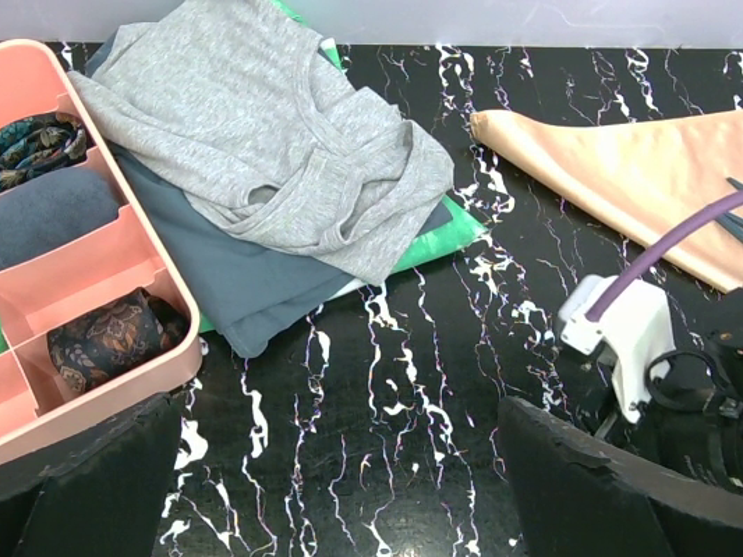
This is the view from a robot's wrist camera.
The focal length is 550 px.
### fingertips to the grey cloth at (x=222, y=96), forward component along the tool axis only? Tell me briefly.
37.6 centimetres ahead.

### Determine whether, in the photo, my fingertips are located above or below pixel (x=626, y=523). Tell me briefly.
In the photo, the fingertips are above pixel (x=626, y=523).

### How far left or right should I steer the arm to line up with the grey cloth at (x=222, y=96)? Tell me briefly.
Roughly 10.9 centimetres left for the grey cloth at (x=222, y=96).

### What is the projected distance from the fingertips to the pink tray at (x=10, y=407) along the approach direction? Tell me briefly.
About 13.8 centimetres.

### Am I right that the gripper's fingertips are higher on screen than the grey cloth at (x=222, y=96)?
No.

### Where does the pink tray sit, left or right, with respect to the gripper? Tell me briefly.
Left, I think.

